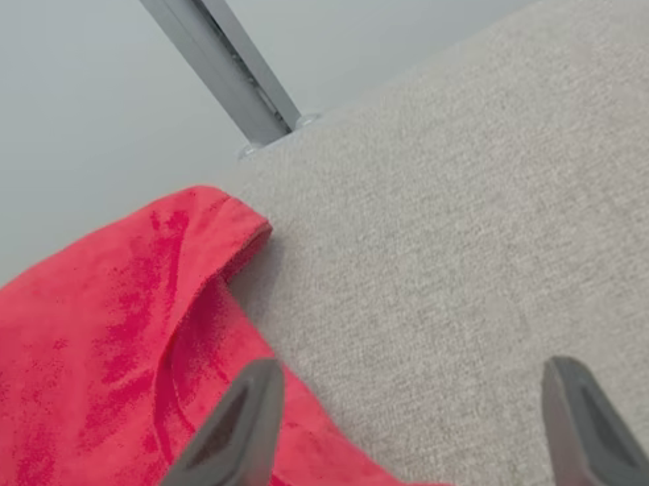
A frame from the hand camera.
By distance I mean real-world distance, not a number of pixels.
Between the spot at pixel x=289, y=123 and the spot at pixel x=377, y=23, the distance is 13.7 cm.
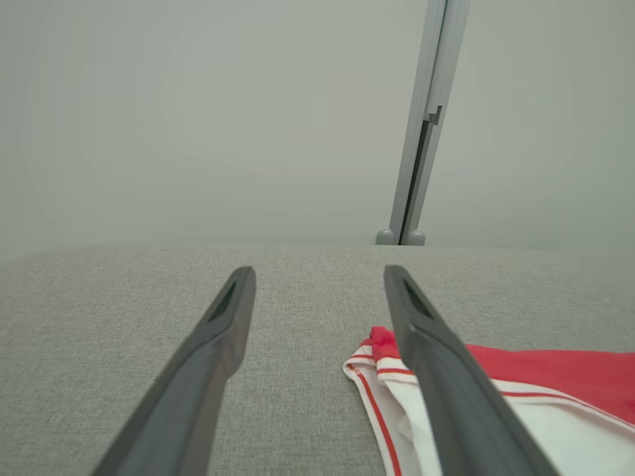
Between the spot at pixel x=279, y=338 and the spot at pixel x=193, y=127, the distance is 52.9 cm.
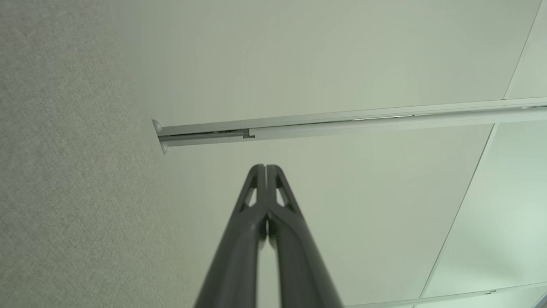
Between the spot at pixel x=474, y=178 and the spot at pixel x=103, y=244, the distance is 111.9 cm.
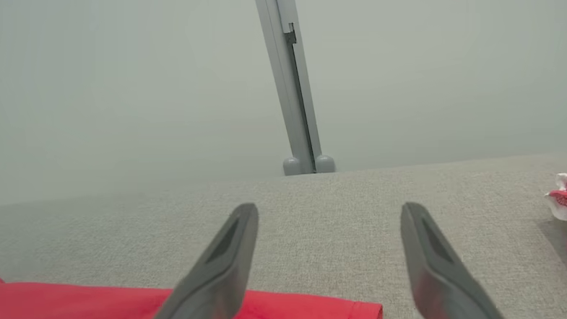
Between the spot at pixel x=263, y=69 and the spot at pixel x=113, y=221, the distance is 41.0 cm.
